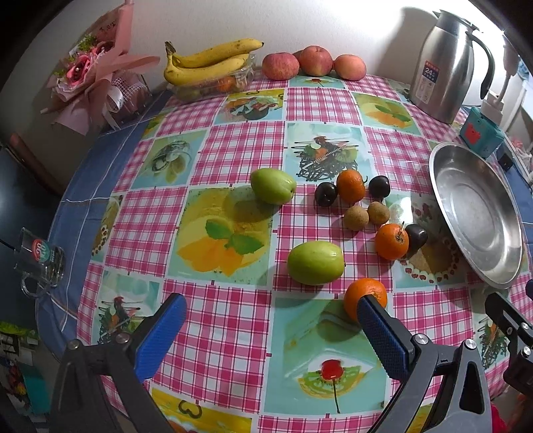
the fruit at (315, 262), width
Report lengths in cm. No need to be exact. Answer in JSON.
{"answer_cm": 5}

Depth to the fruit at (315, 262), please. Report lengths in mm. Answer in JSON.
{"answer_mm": 164}

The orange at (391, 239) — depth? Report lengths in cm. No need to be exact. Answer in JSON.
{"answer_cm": 17}

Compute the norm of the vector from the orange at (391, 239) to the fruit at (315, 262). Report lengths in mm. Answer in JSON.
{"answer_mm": 79}

